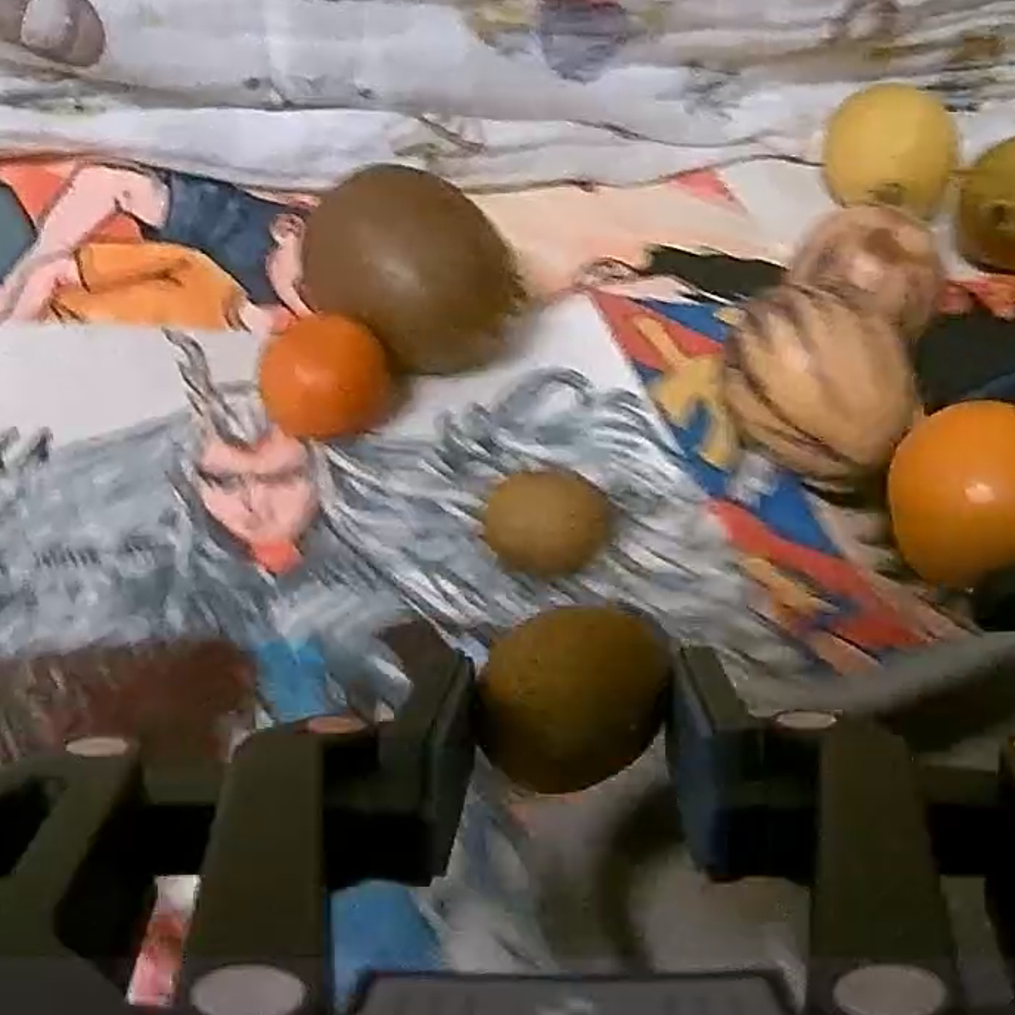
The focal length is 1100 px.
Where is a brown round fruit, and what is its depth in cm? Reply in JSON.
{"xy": [407, 257], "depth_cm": 28.4}
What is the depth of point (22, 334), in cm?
27.3
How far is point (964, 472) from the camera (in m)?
0.178
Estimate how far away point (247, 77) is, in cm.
33.3
